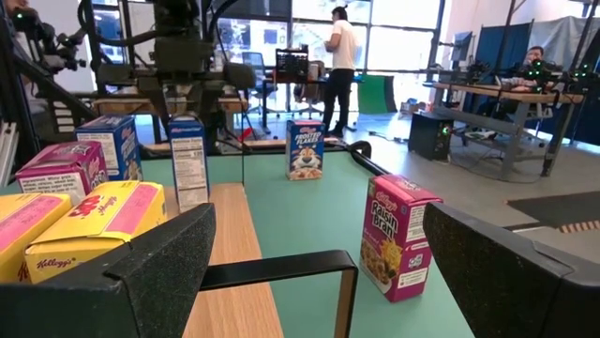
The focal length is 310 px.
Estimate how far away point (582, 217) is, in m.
2.501
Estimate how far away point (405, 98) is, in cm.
530.3
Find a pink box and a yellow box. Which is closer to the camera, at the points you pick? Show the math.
Pink box: at (395, 245), depth ≈ 31.7 cm
Yellow box: at (122, 210), depth ≈ 15.5 cm
Compare the depths: 15.5 < 31.7
Answer: yellow box
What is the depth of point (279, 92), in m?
4.522
